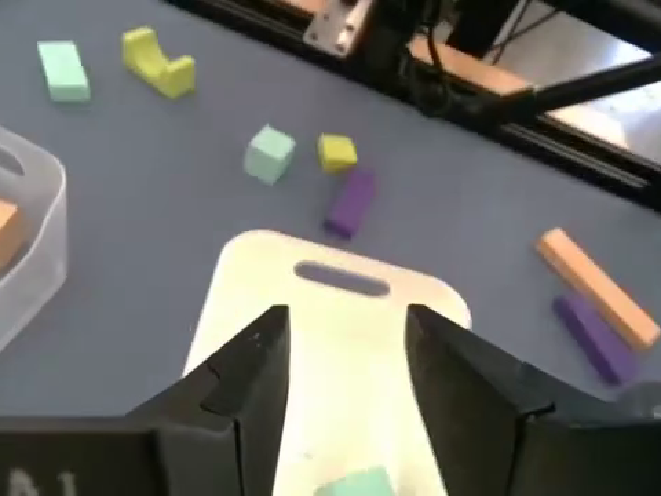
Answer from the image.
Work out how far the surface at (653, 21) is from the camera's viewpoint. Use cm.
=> ~75.7 centimetres
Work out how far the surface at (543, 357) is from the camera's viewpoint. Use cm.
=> ~34.9 centimetres
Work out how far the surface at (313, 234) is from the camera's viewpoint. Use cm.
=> ~34.9 centimetres
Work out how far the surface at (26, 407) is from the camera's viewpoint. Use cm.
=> ~22.3 centimetres
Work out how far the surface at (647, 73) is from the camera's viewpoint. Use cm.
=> ~43.2 centimetres
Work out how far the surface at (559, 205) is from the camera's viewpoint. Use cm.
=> ~47.1 centimetres
